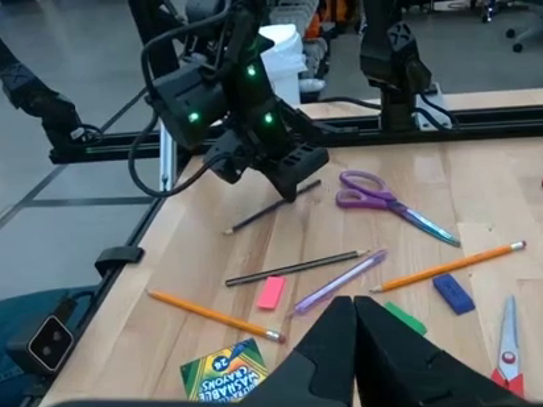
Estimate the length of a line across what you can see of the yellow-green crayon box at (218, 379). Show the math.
Physical size ≈ 6.9 cm
Edge pixels: (187, 391), (263, 362)
Apparent size = √((263 − 187)² + (391 − 362)²) = 81 px
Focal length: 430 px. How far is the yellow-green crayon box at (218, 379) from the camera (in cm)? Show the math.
Distance from the camera = focal length × physical size / apparent size = 430 × 6.9 / 81 = 36.6 cm
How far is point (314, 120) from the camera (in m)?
0.718
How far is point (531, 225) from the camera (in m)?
0.508
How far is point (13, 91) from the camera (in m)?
0.682
